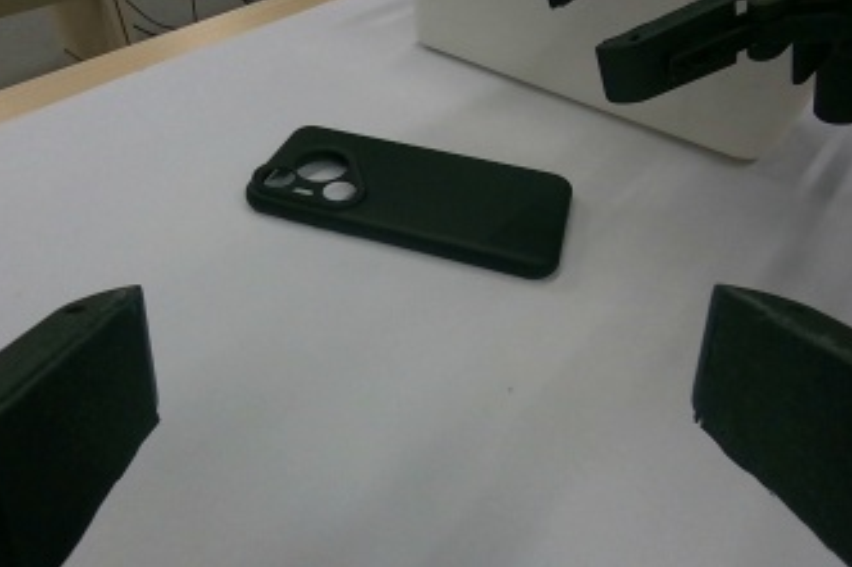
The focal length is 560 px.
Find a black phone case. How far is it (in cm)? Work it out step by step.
Position in the image: (476, 211)
Opposite edges: (259, 167), (563, 230)
Span in the image = √((563 − 259)² + (230 − 167)²) = 310 px
True span ≈ 16.3 cm
Depth = focal length × true span ÷ span in the image = 560 × 16.3 ÷ 310 = 29.4 cm
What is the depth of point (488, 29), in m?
0.386
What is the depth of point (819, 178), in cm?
32.5
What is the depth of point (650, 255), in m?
0.276
